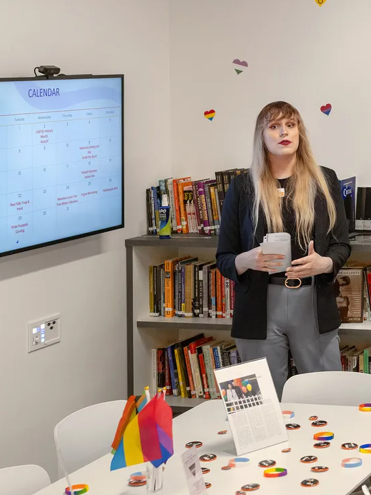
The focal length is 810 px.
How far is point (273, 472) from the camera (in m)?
2.21
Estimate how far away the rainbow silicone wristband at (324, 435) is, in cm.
248.8
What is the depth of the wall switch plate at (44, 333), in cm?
343.0
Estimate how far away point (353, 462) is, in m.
2.27
